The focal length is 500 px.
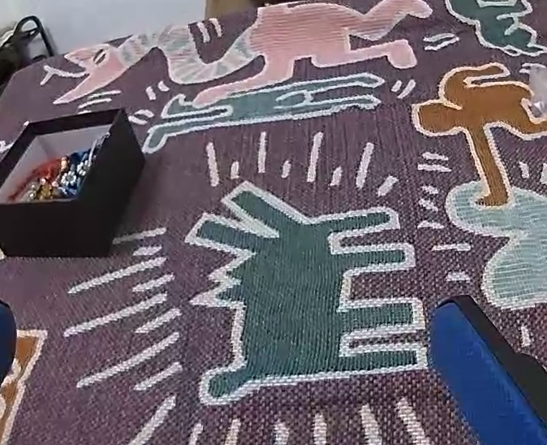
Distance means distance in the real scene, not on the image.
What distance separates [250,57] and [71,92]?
0.233 m

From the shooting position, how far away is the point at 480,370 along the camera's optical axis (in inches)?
3.52

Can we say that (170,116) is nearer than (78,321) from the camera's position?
No

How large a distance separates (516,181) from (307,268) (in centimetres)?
16.9

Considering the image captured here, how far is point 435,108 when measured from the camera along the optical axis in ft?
1.367

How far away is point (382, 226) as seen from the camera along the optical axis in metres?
0.339

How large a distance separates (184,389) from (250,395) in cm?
4.0

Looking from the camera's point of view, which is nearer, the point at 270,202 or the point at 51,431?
the point at 51,431

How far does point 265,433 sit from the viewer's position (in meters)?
0.250

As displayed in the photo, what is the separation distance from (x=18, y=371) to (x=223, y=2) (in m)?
0.629

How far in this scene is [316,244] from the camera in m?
0.338

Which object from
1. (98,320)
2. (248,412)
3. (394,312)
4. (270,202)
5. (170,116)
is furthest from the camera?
(170,116)

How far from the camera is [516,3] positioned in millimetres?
493

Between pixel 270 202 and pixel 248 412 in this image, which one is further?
pixel 270 202

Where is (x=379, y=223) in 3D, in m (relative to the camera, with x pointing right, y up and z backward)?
(0.073, -0.002, -0.341)

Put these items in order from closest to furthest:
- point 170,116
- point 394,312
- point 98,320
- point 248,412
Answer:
point 248,412 → point 394,312 → point 98,320 → point 170,116

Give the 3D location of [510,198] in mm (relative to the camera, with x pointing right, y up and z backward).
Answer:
(169, 13, -330)

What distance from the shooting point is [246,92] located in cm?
49.5

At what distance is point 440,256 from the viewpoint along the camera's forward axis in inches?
12.26

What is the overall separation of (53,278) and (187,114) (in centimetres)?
21.6

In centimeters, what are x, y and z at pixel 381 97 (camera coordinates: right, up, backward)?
(10.1, 11.3, -44.5)

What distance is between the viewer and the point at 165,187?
0.411 meters

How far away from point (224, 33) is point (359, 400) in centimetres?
45.4
